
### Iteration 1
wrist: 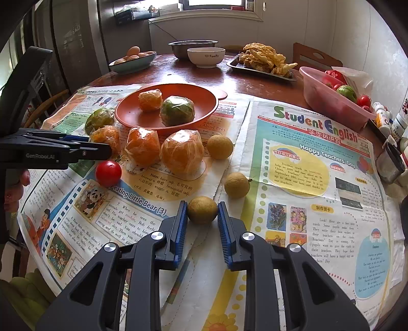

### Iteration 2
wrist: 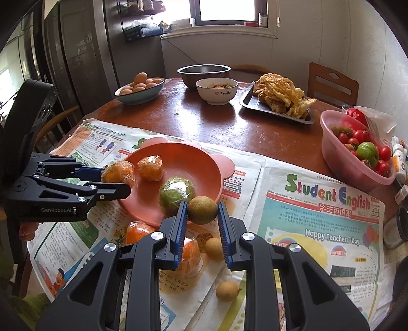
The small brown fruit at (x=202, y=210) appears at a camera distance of 0.11 m.
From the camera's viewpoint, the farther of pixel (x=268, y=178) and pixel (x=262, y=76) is pixel (x=262, y=76).
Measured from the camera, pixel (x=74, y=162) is 0.15 m away.
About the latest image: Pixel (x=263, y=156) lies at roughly 0.25 m from the camera.
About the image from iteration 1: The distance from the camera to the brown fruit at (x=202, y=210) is 0.11 m.
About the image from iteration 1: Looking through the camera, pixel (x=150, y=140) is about 0.14 m away.
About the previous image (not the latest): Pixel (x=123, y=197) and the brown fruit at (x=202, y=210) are 0.08 m apart.
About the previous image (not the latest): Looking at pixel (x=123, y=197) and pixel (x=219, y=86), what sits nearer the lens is pixel (x=123, y=197).
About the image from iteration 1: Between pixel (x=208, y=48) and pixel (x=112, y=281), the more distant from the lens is pixel (x=208, y=48).
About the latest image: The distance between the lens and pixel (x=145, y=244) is 0.07 m.
